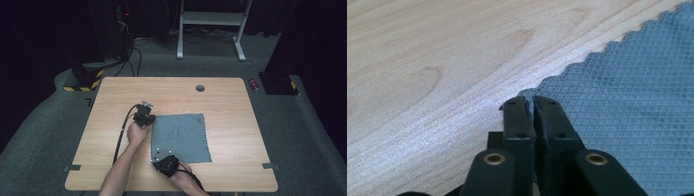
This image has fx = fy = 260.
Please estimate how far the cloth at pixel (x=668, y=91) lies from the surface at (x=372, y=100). around 0.140 m
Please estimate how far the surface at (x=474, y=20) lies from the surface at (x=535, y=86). around 0.049 m
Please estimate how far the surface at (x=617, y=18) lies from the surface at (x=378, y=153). around 0.137 m
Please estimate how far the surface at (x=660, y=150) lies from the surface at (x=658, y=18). around 0.084 m
